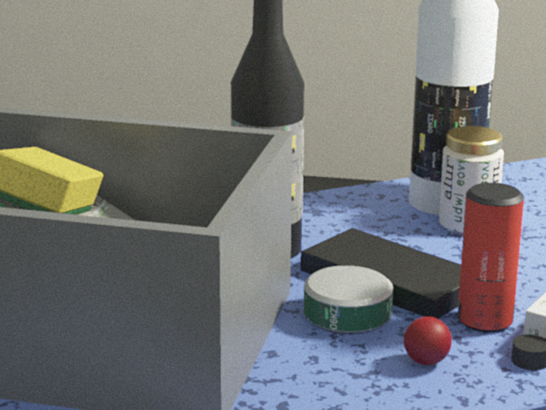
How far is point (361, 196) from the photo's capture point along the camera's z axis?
1.51 meters

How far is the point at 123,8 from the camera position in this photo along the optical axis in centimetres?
377.5

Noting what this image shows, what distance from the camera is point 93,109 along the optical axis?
391.4 centimetres

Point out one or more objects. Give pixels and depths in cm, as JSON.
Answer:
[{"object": "jar", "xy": [467, 169], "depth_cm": 136.9}, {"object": "sponge", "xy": [47, 182], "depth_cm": 107.3}]

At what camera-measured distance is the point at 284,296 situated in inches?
48.77

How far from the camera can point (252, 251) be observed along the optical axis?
1.08m

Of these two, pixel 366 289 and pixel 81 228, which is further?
pixel 366 289

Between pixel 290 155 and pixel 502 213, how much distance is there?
208 millimetres

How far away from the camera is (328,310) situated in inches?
46.31

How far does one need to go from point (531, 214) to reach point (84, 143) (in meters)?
0.54

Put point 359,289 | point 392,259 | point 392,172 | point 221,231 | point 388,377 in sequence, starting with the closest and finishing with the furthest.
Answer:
point 221,231
point 388,377
point 359,289
point 392,259
point 392,172

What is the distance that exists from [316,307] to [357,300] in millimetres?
41

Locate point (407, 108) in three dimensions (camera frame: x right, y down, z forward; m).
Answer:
(0.397, -0.283, 3.728)

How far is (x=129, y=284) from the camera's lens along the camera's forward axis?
3.282 ft

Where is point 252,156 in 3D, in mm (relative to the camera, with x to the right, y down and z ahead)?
(-20, -46, 1206)

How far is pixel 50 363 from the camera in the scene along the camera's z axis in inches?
41.16

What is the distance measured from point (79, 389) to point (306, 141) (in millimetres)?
2809

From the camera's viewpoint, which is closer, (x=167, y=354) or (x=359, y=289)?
(x=167, y=354)
